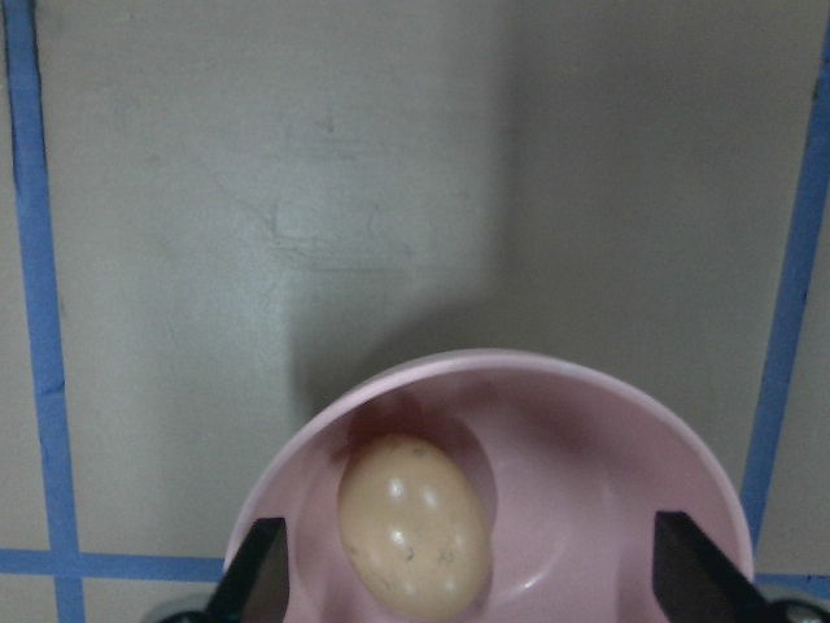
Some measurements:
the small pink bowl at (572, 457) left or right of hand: right
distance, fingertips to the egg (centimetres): 1.7
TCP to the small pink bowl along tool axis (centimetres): 3.2
